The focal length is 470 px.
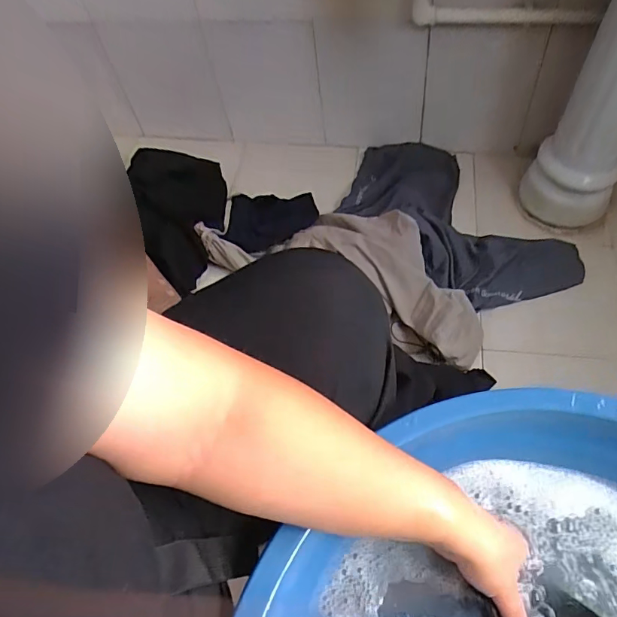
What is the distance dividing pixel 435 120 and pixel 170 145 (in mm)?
749

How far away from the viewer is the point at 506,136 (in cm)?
121.2

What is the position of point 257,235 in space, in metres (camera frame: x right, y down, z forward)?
(-0.105, -0.153, 1.051)

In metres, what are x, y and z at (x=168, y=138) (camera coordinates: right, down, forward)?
(-0.388, -0.471, 1.425)

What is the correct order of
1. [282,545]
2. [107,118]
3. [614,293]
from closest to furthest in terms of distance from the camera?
[282,545]
[614,293]
[107,118]

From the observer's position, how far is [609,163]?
0.933 m

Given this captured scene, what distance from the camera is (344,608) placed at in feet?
1.163

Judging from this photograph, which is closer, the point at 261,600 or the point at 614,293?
the point at 261,600

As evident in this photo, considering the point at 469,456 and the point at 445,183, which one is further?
the point at 445,183

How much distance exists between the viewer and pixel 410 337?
88.8cm

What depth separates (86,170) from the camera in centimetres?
148.3

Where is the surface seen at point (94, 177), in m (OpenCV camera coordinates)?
(-0.621, -0.375, 1.494)

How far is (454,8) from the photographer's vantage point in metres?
0.973

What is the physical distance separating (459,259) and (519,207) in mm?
250

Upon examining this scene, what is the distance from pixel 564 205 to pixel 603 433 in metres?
0.790

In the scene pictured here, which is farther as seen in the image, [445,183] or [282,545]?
[445,183]

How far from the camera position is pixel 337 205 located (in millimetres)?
1149

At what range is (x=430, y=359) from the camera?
856mm

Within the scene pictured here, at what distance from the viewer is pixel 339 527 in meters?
0.305

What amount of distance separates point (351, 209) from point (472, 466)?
81.1cm

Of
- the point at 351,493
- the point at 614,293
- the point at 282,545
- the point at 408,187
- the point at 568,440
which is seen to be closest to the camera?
the point at 351,493

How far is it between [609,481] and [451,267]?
0.610 metres

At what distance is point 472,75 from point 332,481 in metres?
1.104
